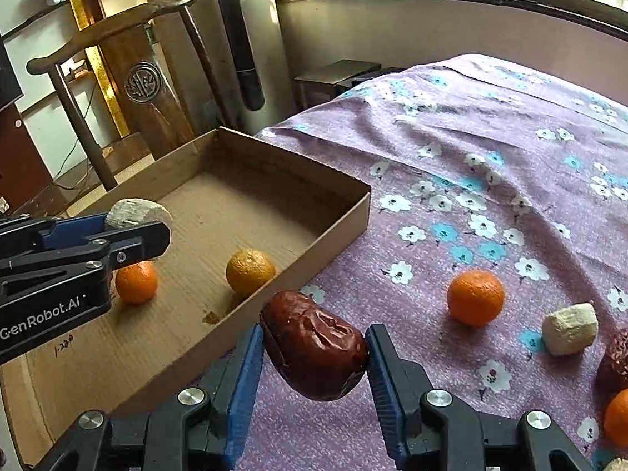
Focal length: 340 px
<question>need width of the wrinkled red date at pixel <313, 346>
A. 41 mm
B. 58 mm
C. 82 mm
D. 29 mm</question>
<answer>D</answer>
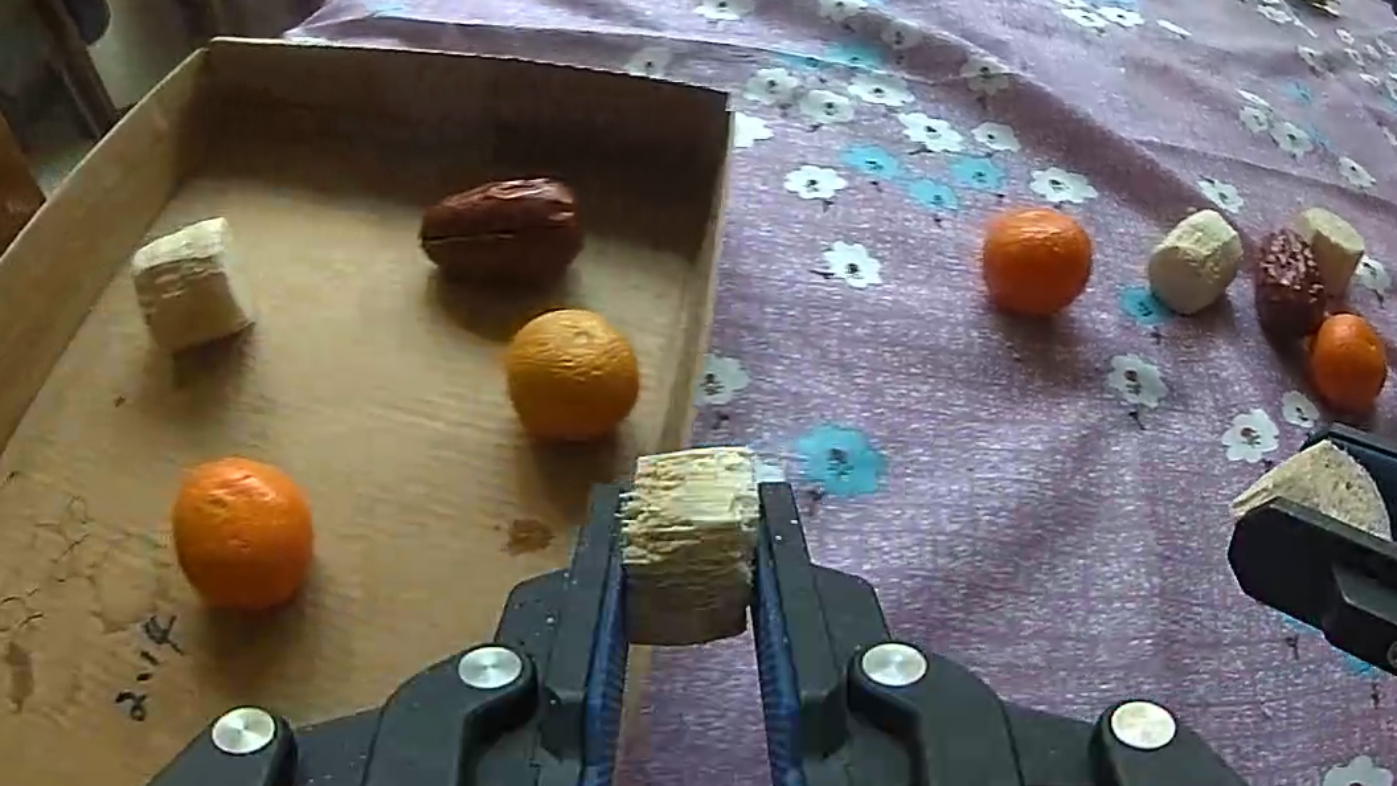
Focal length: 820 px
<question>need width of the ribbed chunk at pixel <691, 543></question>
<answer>18 mm.</answer>
